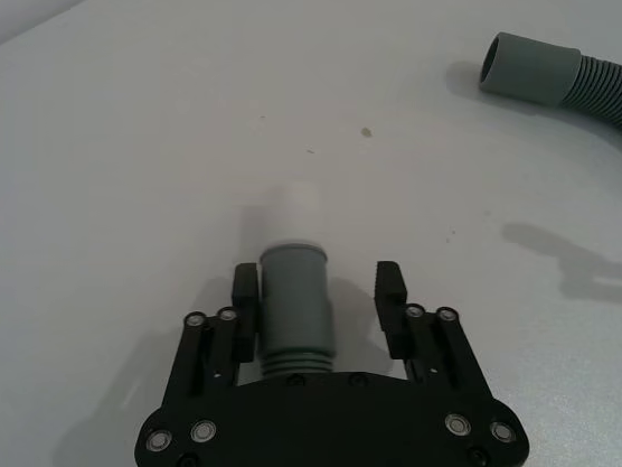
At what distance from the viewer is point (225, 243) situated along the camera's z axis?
0.171 metres

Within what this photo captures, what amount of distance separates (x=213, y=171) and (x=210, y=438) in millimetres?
107

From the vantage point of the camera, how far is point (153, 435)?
97 mm

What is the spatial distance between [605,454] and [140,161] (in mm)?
203

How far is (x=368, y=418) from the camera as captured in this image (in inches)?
4.06

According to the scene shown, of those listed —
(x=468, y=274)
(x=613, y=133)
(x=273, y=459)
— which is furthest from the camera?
(x=613, y=133)

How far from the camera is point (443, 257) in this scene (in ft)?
0.570

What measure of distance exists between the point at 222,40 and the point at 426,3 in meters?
0.128

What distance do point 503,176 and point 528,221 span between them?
0.024m

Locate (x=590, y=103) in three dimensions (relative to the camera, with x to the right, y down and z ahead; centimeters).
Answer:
(14.5, -6.8, 22.9)

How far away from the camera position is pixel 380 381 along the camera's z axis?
0.371 feet

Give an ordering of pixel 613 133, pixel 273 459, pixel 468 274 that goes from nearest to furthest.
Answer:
pixel 273 459
pixel 468 274
pixel 613 133

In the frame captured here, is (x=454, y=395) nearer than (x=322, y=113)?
Yes

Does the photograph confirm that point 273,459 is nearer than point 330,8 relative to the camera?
Yes

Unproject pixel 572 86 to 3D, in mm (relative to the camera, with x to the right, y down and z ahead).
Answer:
(131, -74, 221)

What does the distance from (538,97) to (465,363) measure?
166mm

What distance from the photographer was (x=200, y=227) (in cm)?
17.1

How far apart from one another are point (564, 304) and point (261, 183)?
131 mm

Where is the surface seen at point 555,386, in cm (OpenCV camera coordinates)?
(8.8, 5.5, 16.0)

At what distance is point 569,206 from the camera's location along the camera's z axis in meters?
0.205

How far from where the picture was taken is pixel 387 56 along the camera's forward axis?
223 mm

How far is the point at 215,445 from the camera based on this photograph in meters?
0.095

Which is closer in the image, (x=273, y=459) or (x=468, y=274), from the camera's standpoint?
(x=273, y=459)
